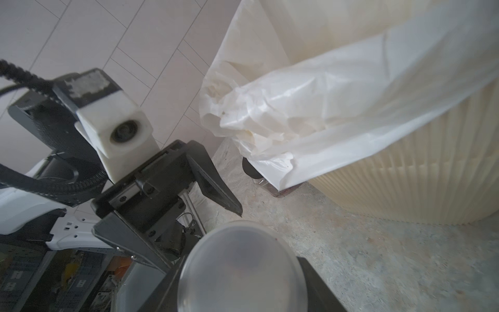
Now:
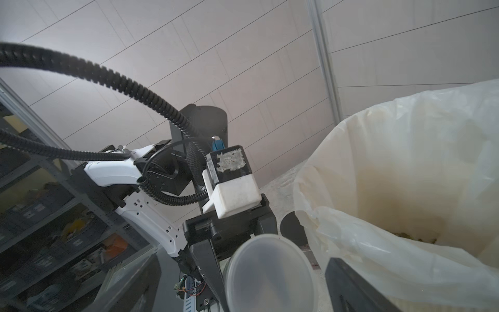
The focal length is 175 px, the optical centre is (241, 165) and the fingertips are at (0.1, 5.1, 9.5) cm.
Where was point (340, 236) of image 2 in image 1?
[247, 111]
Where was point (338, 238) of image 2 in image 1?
[246, 116]
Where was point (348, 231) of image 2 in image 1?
[255, 95]
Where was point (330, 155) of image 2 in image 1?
[244, 40]
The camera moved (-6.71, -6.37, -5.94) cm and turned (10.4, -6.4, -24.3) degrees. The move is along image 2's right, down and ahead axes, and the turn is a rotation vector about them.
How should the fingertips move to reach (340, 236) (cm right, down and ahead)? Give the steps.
Same point in image 1: (247, 111)
Lens distortion: small, but non-square pixels can throw off triangulation
Estimated depth ≈ 15.7 cm
Right of the camera ≈ 8.9 cm
Down from the camera ≈ 5.9 cm
Offset = (right, down, depth) - fingertips = (8.9, 5.9, 15.7) - (0.1, 5.1, 9.5) = (8.8, 0.8, 6.2) cm
Would closing now pinch that exact spot? no
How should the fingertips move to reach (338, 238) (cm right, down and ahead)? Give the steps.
Same point in image 1: (246, 116)
Lens distortion: small, but non-square pixels can throw off triangulation
Estimated depth ≈ 15.8 cm
Right of the camera ≈ 8.7 cm
Down from the camera ≈ 6.2 cm
Offset = (right, down, depth) - fingertips = (8.7, 6.2, 15.8) - (0.1, 5.1, 9.5) = (8.6, 1.1, 6.3) cm
Would closing now pinch that exact spot? no
